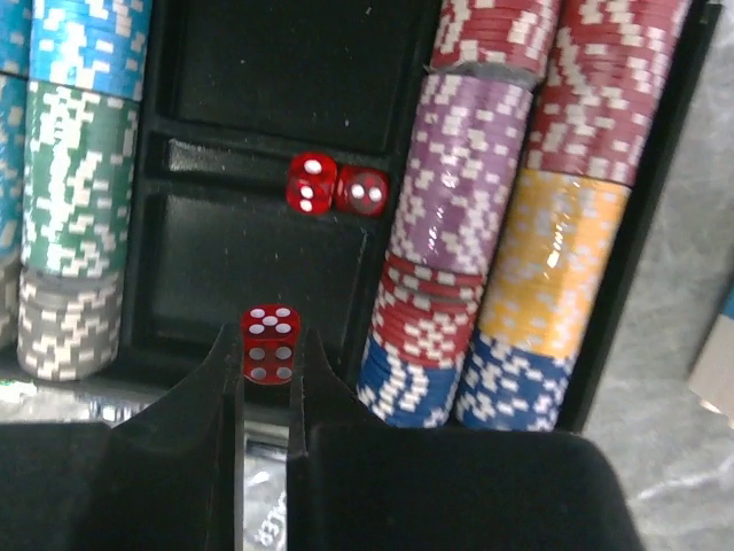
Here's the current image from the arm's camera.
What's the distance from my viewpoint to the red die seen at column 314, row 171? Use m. 0.195m.
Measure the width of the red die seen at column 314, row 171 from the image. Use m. 0.017m.
